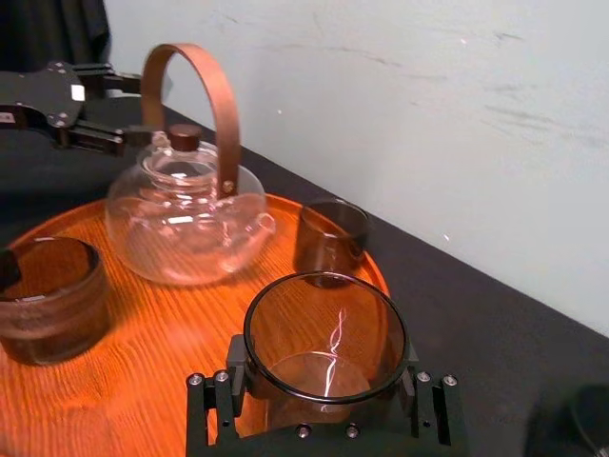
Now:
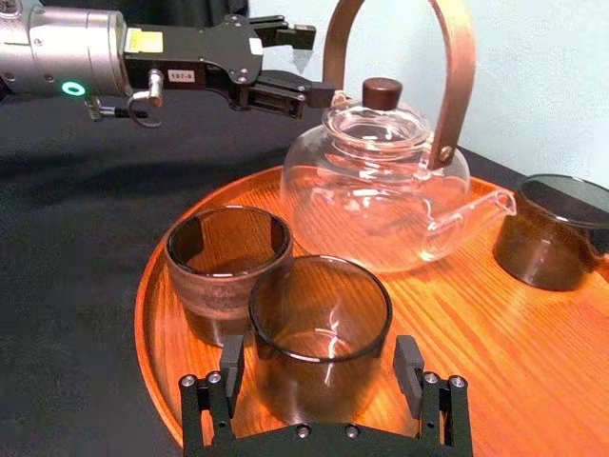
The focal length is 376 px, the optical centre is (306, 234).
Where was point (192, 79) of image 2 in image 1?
[12, 120]
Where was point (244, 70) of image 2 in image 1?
[63, 115]
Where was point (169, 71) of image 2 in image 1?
out of view
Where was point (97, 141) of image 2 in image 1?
out of view
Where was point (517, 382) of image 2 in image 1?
hidden
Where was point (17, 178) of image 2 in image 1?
out of view
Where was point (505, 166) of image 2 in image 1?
[328, 187]
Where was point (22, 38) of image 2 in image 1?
out of view
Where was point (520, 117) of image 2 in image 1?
[333, 148]
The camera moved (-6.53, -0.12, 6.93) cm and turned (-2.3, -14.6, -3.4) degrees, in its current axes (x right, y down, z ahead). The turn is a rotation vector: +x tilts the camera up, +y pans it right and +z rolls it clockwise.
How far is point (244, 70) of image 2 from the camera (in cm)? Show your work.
Same point in image 1: (63, 115)
Lens distortion: small
Corrected for the turn = (63, 115) rotated by (2.3, 14.6, 3.4) degrees = (186, 103)
Disparity in x = 186 - 244 = -58 px
Pixels from centre = 186 - 306 = -120 px
Depth = (focal length · move right - pixels from centre · move ahead) / disparity = (376 · (-6.53) - (-120) · 6.93) / (-58) = (-2455.28 - (-831.6)) / (-58) = -1623.68 / (-58) = 28.0 cm
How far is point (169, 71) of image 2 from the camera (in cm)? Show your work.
Same point in image 1: out of view, so can't triangulate
Estimated depth ≈ 27.2 cm
